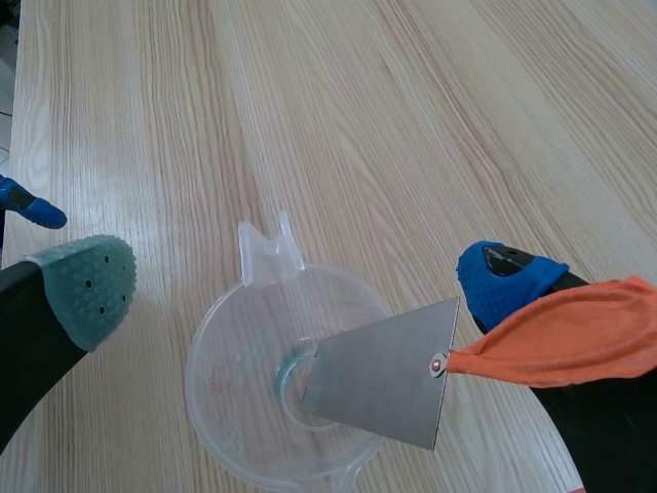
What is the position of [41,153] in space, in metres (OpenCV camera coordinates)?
(-0.259, -0.080, 0.349)

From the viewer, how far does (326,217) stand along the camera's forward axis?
305 millimetres

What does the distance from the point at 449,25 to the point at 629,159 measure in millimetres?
206

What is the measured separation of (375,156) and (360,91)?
0.241 ft

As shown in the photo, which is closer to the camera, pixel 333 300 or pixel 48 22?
pixel 333 300

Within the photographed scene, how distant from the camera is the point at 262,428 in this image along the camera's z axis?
24.4cm

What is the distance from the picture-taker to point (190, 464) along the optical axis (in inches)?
9.36

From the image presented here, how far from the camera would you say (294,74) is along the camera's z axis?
0.373 m

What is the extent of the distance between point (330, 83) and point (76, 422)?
32.6 centimetres

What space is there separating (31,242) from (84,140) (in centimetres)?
10.2

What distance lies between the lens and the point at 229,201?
12.49 inches

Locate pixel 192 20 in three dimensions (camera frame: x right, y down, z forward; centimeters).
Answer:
(-14.8, -23.3, 41.3)

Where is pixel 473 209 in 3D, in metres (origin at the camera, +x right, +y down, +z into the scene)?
(0.104, -0.026, 0.300)

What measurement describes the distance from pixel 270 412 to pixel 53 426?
140 mm

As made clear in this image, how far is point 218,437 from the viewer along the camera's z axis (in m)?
0.169

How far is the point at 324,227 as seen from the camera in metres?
0.302

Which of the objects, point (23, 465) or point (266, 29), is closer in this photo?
point (23, 465)

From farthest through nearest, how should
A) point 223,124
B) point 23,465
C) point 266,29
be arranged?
point 266,29 > point 223,124 > point 23,465

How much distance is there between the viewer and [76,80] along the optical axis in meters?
0.384

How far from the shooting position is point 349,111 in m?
0.350

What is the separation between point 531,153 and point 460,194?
7.1cm

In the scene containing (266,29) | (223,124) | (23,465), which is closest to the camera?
(23,465)

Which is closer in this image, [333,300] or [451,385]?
[451,385]
